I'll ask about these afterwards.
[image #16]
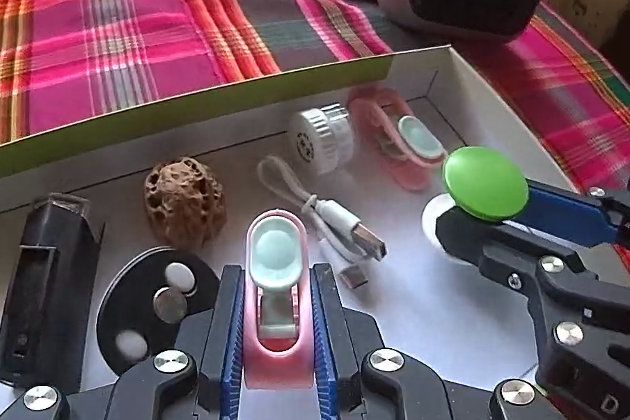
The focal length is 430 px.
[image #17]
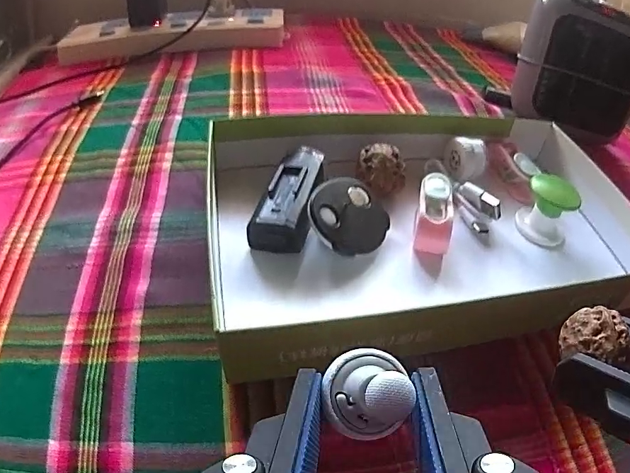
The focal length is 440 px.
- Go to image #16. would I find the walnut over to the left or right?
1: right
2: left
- 2
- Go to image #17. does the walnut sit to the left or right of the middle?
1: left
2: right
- 2
